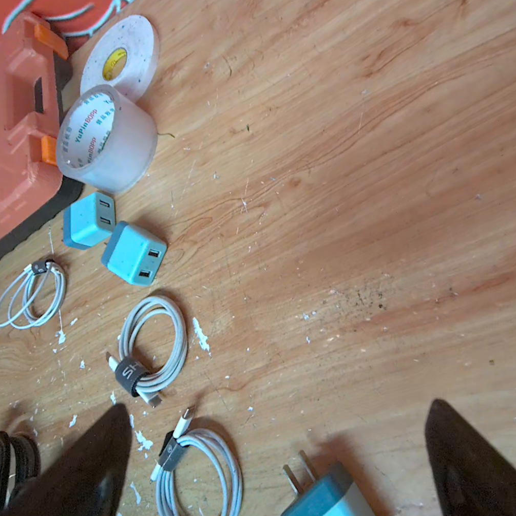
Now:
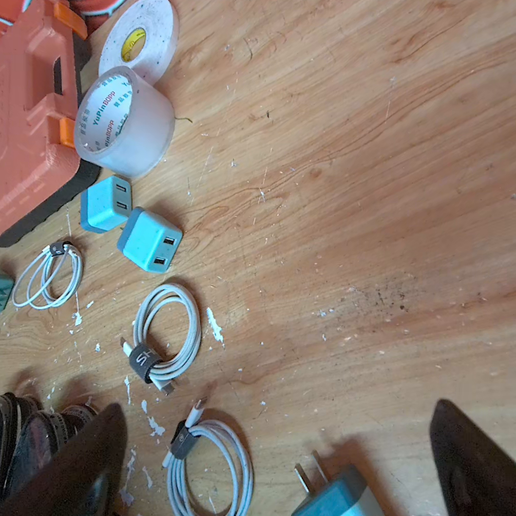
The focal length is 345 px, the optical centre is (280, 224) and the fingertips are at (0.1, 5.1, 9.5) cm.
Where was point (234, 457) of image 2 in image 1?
[223, 465]
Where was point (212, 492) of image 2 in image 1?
[202, 502]
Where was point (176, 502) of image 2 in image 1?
out of view
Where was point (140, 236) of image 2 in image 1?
[124, 250]
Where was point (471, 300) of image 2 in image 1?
[444, 295]
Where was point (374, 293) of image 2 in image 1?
[353, 294]
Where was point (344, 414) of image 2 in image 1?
[329, 413]
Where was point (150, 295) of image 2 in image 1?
[135, 309]
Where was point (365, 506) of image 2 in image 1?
[352, 500]
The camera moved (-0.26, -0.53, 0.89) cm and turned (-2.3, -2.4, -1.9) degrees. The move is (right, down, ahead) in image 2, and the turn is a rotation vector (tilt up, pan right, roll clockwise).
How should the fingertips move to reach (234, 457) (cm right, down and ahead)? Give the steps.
Same point in image 1: (223, 465)
Lens distortion: small
With the camera's turn undone = (223, 465) rotated by (2.3, 2.4, 1.9) degrees = (232, 442)
Disparity in y = 442 - 457 = -15 px
Pixels from centre = 442 - 224 = 218 px
Depth = (focal length * move down - pixels from centre * move ahead) / disparity = (345 * (-0.53) - 218 * 0.89) / (-15) = (-182.85 - 194.02) / (-15) = -376.87 / (-15) = 25.1 cm
Right of the camera ~ -3.3 cm
Down from the camera ~ 15.9 cm
Offset = (right, down, depth) - fingertips = (-3.3, 15.9, 25.1) - (0.1, 5.1, 9.5) = (-3.4, 10.8, 15.6) cm
Between the fingers? no
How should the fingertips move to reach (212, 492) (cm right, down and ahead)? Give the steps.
Same point in image 1: (202, 502)
Lens distortion: small
With the camera's turn undone = (202, 502) rotated by (2.3, 2.4, 1.9) degrees = (211, 475)
Disparity in y = 475 - 492 = -17 px
Pixels from centre = 475 - 224 = 251 px
Depth = (focal length * move down - pixels from centre * move ahead) / disparity = (345 * (-0.53) - 251 * 0.89) / (-17) = (-182.85 - 223.39) / (-17) = -406.24 / (-17) = 23.9 cm
Right of the camera ~ -4.7 cm
Down from the camera ~ 17.4 cm
Offset = (right, down, depth) - fingertips = (-4.7, 17.4, 23.9) - (0.1, 5.1, 9.5) = (-4.8, 12.3, 14.4) cm
Between the fingers? no
